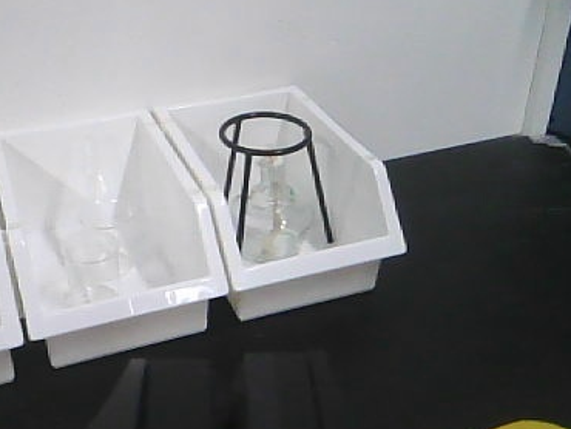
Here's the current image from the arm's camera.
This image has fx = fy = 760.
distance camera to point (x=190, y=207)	60.3 centimeters
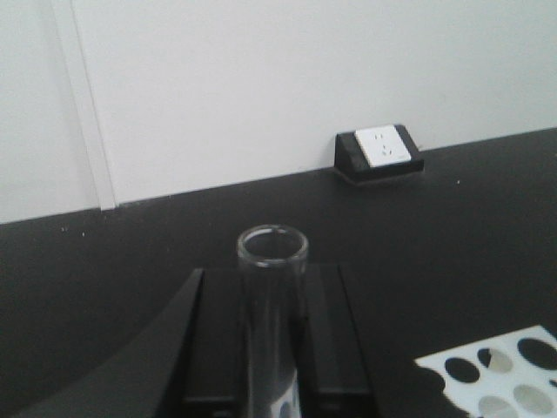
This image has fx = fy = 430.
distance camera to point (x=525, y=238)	60.8 centimeters
